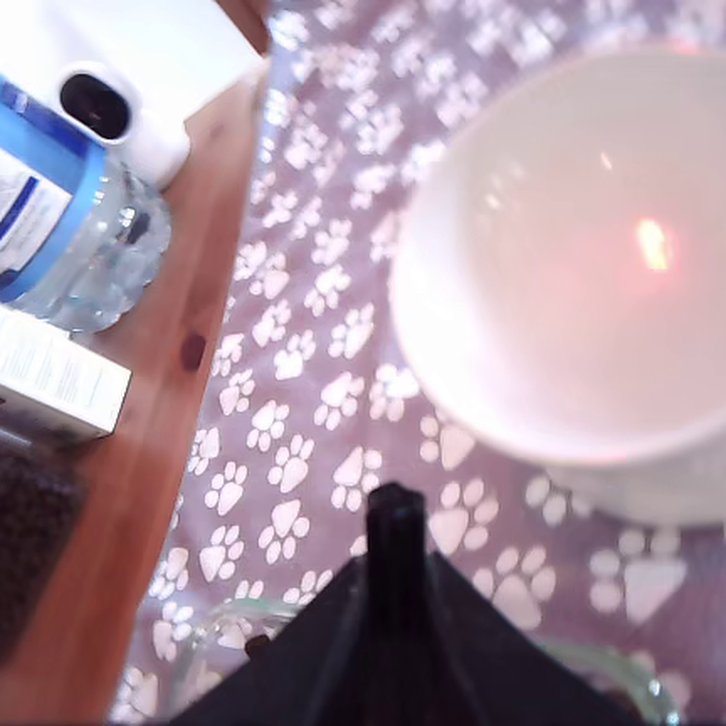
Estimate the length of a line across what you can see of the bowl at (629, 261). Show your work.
Real size ≈ 15.0 cm
Edge pixels: (568, 63), (704, 522)
Apparent size = sqrt((704 - 568)^2 + (522 - 63)^2) = 479 px
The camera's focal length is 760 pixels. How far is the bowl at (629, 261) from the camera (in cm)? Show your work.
Depth = focal length * real size / apparent size = 760 * 15.0 / 479 = 23.8 cm
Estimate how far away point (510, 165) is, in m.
0.26
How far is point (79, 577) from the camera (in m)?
0.50
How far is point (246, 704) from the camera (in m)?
0.08
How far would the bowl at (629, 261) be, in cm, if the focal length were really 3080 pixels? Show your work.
Depth = focal length * real size / apparent size = 3080 * 15.0 / 479 = 96.5 cm
